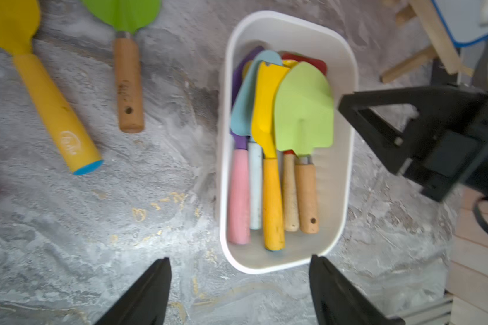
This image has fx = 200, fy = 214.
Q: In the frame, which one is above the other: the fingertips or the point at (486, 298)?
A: the fingertips
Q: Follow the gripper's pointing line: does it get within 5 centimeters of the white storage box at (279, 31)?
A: no
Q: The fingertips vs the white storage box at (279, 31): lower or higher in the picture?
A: lower
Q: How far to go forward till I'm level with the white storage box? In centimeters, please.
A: 16.2 centimeters
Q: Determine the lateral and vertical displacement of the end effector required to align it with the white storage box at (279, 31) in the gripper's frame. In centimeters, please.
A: right 3.9 centimeters / up 10.1 centimeters
